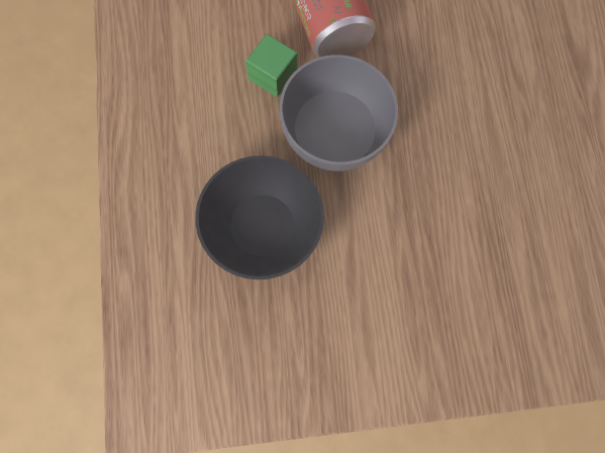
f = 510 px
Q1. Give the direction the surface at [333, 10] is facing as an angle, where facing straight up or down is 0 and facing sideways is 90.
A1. 16°

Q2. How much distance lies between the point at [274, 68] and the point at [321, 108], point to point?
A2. 6 centimetres

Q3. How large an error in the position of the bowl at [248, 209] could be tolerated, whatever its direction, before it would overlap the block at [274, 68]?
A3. 8 centimetres

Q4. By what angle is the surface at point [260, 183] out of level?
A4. 46°

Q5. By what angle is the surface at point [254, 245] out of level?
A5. 1°

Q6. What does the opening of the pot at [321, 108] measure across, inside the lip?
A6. 11 centimetres

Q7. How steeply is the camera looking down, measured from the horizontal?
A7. 76°

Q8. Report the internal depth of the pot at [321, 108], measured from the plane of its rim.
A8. 4 centimetres

